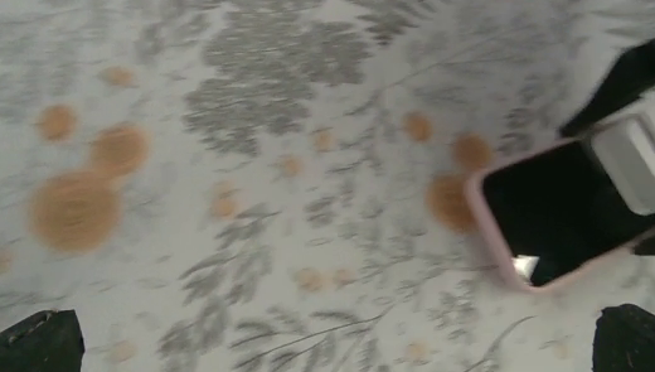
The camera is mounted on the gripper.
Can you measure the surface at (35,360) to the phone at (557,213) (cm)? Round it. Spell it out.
Thirty centimetres.
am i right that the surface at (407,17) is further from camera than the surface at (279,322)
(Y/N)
Y.
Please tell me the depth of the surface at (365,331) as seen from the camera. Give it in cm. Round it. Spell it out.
Thirty centimetres.
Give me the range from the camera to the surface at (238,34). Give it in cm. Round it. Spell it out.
Thirty-six centimetres.
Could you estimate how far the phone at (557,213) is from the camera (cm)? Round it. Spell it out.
Thirty-three centimetres.
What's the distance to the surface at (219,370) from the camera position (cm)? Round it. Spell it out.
Twenty-seven centimetres.
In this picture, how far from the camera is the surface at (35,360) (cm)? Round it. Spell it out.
Eight centimetres.
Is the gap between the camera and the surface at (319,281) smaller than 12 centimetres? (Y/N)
N.
